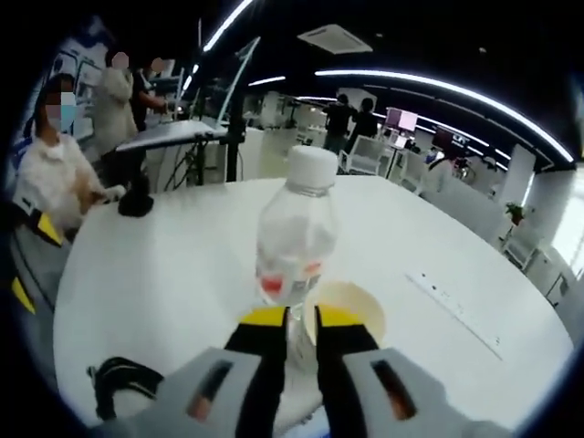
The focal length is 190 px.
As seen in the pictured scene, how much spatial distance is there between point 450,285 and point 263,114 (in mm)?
5364

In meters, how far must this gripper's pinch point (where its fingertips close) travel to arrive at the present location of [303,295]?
0.018

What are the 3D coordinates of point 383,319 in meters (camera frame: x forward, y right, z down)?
(0.125, 0.065, 0.076)

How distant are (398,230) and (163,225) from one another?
0.520 m

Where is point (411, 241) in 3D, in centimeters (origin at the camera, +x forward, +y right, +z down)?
(40.3, 26.8, 4.6)

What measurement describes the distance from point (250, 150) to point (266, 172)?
1.200 metres

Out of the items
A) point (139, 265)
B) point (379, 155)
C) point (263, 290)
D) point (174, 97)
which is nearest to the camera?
point (263, 290)

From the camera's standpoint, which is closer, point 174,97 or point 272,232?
point 272,232

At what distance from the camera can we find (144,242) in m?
0.239

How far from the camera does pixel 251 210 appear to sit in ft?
1.281

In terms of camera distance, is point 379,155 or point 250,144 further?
point 379,155

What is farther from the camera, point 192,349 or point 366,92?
point 366,92

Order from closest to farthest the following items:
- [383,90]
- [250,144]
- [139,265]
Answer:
[139,265], [250,144], [383,90]

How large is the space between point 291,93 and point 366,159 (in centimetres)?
334.6

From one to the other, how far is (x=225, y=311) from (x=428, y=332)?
10.64 inches

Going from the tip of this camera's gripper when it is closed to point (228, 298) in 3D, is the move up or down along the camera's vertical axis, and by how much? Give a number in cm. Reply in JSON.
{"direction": "down", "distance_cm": 3.6}

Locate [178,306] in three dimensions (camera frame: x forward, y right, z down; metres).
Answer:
(0.173, -0.142, 0.097)

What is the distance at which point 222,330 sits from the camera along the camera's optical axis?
0.546ft

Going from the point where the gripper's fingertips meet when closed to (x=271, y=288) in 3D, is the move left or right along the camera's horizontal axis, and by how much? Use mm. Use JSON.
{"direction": "left", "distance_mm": 34}

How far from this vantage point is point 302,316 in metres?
0.125

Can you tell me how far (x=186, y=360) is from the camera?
0.406ft

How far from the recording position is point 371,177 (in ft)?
2.859

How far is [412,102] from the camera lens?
3.828 m

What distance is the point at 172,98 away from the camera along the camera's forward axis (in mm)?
3058

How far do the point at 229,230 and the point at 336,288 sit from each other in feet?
0.760

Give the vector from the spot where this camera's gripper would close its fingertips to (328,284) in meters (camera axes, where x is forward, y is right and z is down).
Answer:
(0.022, 0.011, -0.005)

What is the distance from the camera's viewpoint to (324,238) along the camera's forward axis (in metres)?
0.127
